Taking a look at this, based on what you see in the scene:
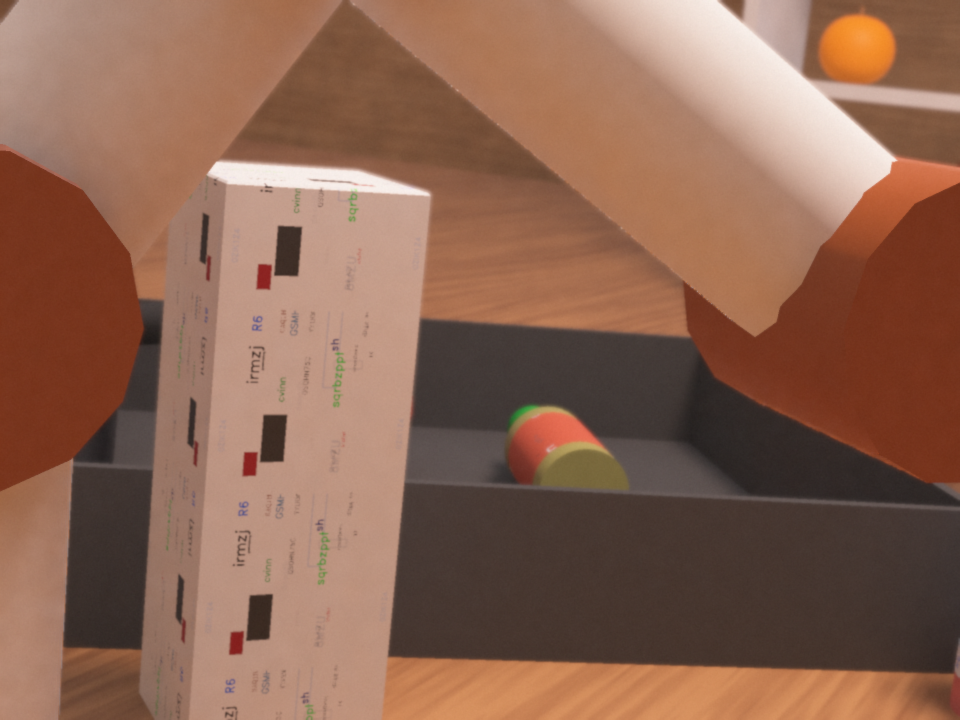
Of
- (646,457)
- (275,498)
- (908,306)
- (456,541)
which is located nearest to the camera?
(908,306)

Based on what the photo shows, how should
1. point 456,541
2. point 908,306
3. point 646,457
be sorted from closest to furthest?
point 908,306 → point 456,541 → point 646,457

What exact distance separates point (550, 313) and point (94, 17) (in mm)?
1229

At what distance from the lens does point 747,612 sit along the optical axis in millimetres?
686

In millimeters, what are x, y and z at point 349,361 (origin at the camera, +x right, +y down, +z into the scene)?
(-43, 1, 533)

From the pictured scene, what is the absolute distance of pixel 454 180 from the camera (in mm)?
3094

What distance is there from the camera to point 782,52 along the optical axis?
5.883 ft

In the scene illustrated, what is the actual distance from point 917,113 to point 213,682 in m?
2.626

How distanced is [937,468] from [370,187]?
0.210 meters

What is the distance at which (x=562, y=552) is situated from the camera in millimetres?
666

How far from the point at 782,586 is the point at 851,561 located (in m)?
0.032

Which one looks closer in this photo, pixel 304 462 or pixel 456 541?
pixel 304 462

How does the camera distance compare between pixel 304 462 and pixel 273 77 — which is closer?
pixel 273 77

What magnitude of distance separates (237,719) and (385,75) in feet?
9.810

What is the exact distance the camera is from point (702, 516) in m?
0.674

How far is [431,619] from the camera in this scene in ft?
2.172

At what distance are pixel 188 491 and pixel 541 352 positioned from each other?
21.20 inches

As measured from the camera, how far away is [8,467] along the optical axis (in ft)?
1.242

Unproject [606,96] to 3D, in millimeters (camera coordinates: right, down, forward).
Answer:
(32, -67, 407)

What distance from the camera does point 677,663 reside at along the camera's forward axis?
0.685 meters

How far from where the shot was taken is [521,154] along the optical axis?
10.882 feet

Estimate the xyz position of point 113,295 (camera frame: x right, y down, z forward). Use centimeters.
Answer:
(-8.7, -1.5, 37.8)

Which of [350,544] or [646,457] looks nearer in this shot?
[350,544]
